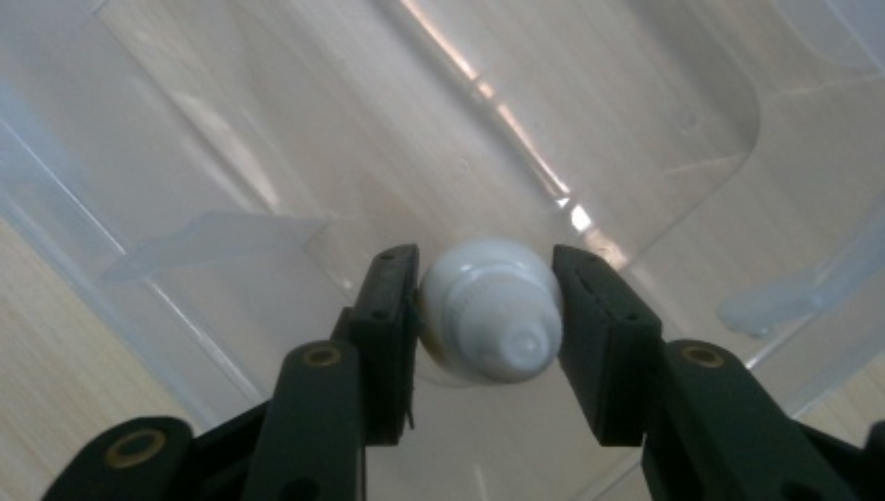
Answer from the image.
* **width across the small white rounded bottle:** 27 mm
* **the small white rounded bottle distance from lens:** 77 mm
